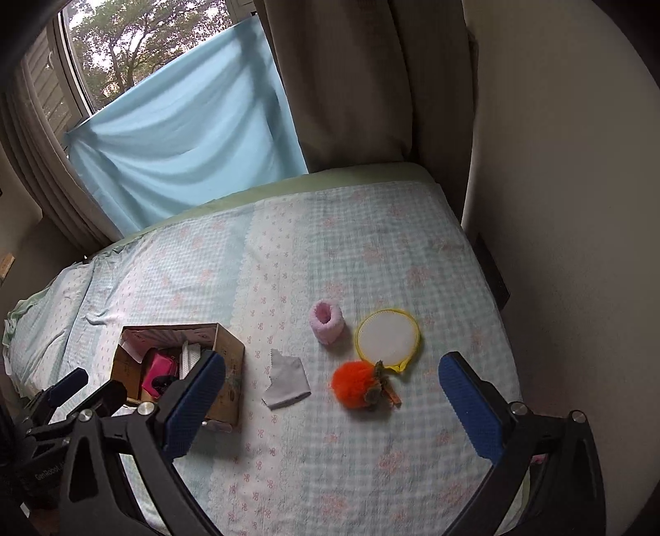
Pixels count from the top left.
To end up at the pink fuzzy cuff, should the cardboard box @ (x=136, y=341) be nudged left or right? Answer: right
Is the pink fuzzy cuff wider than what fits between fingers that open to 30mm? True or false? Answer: True.
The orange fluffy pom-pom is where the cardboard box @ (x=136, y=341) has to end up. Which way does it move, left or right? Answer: right
